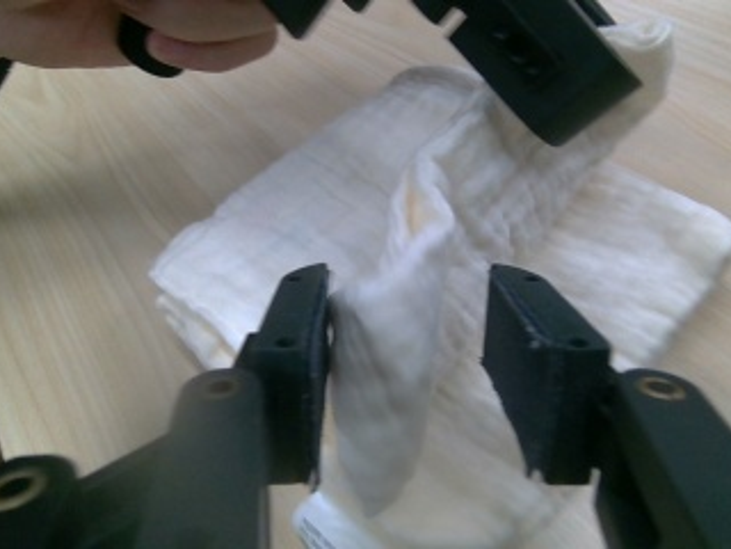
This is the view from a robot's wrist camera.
### How far away does the cloth near (384, 344) sit from the point where this was shot? Use centimetres. Return JSON.
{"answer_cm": 8.9}

### Need the closer of the spot at (119, 444) and the small tag near (323, 527) to the camera. Return JSON.
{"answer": "small tag near (323, 527)"}

### Can you tell me which is farther away, the spot at (90, 351) or the spot at (380, 351)? Return JSON.
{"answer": "spot at (90, 351)"}

### Depth reading at the spot at (503, 328)? Use centimetres. Return JSON.
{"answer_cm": 8.7}

### What's the depth to the spot at (147, 456)? Use centimetres. Return JSON.
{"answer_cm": 6.2}

### Looking at this photo, is the spot at (681, 200) or the spot at (314, 62) farther from where the picture was taken? Return JSON.
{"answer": "spot at (314, 62)"}

